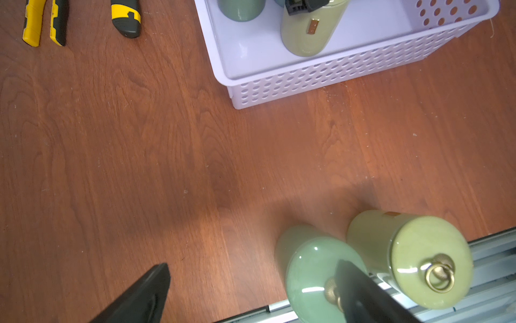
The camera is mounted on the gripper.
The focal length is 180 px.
Question: Which way should I push the yellow utility knife seen at (126, 17) to get it closer to the green canister seen at (412, 249): left or right, from the camera's view?
[1] right
[2] left
Answer: [1] right

Question: If this image were rotated a full 360 degrees, on which side of the yellow utility knife seen at (126, 17) would the green canister seen at (412, 249) be, left or right?
[1] left
[2] right
Answer: [2] right

